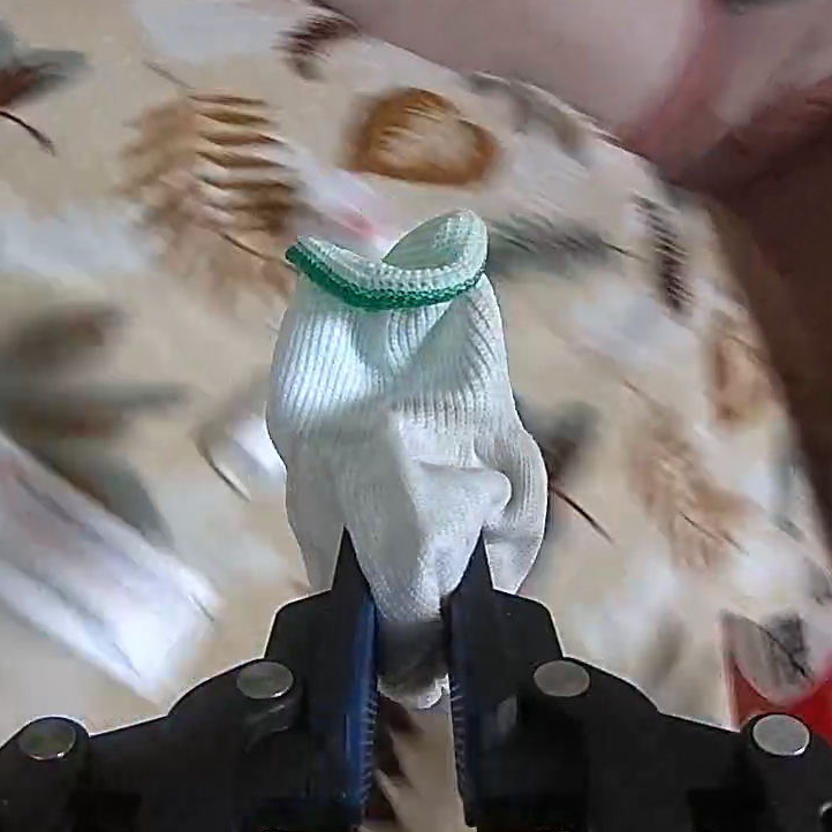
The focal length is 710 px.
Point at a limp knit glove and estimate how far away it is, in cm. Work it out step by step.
Position in the image: (407, 432)
Opposite edges: (286, 490), (528, 430)
Apparent span = sqrt((528 - 286)^2 + (490 - 430)^2) = 249 px
Actual span: about 4.4 cm
Depth = focal length * actual span / apparent span = 710 * 4.4 / 249 = 12.5 cm
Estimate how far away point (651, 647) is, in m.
0.377
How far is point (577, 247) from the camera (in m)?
0.553
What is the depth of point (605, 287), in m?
0.542
